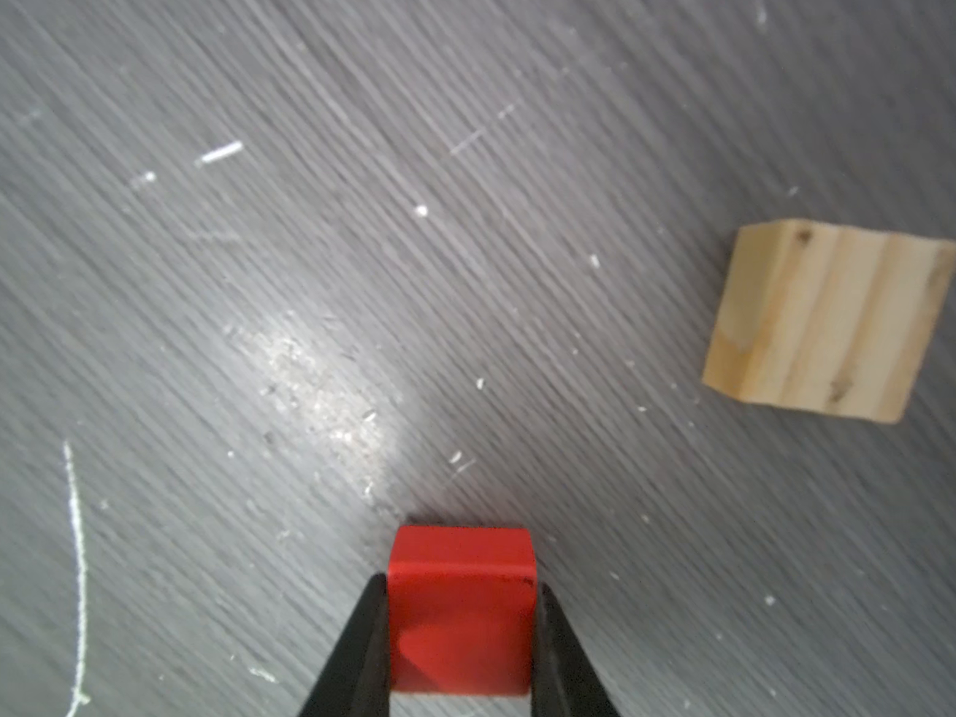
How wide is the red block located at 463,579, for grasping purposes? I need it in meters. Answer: 0.029 meters
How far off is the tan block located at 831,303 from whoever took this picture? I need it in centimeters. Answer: 6.7 centimeters
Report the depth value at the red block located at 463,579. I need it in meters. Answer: 0.082 meters
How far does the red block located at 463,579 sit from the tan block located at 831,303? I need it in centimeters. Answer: 7.9 centimeters
